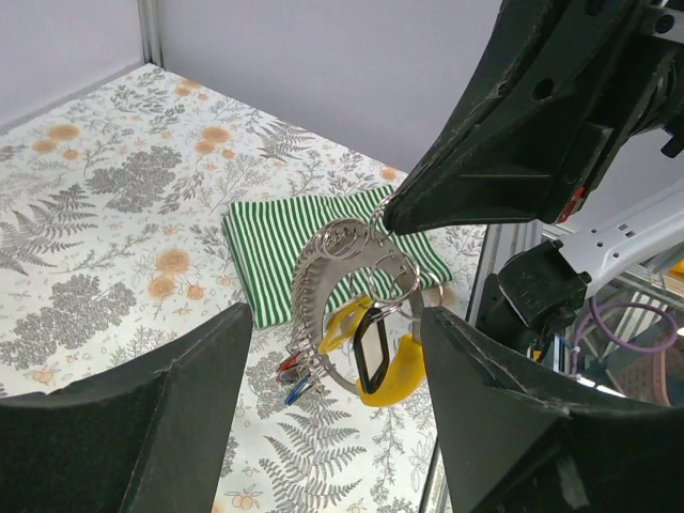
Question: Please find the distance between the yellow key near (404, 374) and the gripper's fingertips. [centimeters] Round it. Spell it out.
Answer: six centimetres

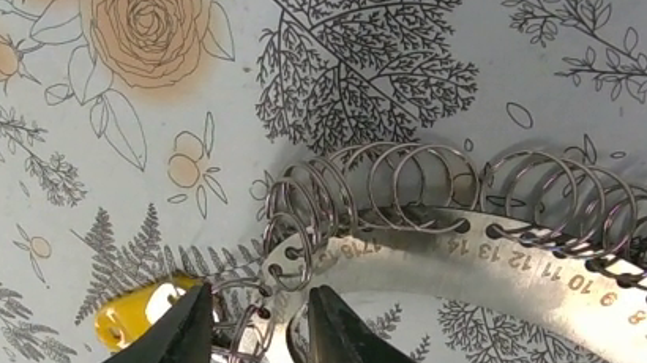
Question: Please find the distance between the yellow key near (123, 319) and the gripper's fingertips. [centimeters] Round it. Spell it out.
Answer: eight centimetres

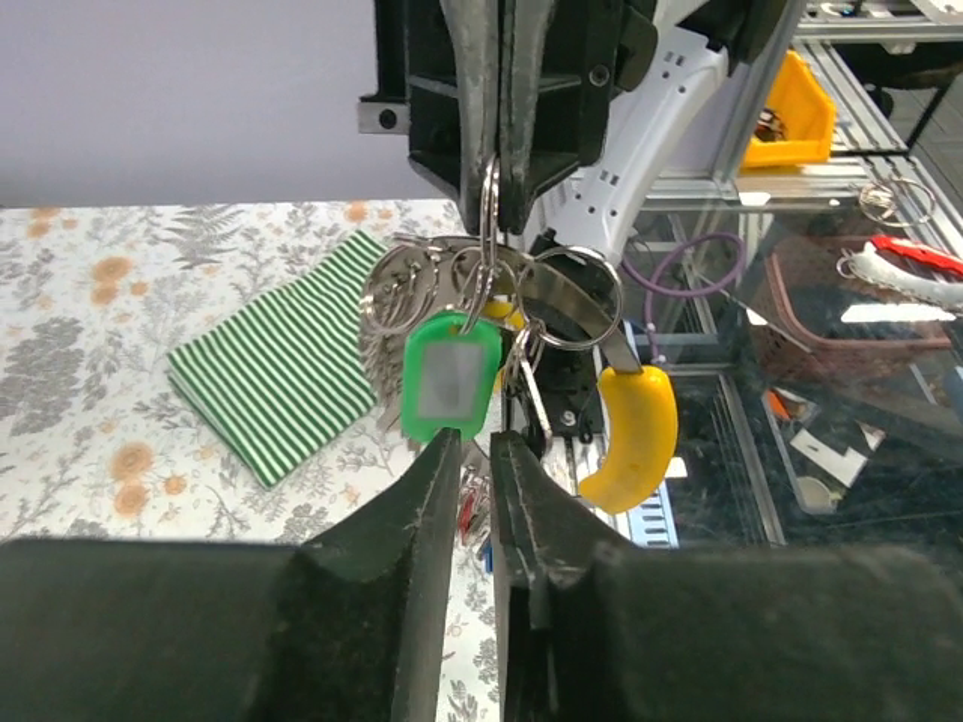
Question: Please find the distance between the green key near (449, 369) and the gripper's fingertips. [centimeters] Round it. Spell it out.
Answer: three centimetres

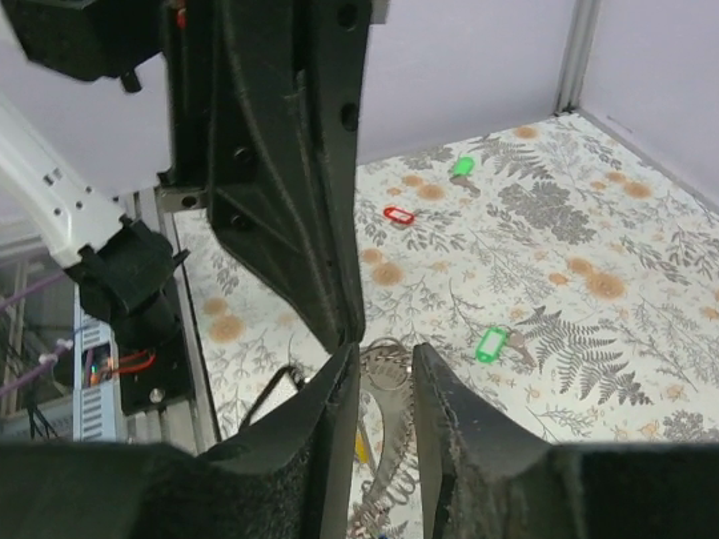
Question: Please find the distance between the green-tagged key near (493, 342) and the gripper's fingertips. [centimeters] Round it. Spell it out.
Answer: forty-four centimetres

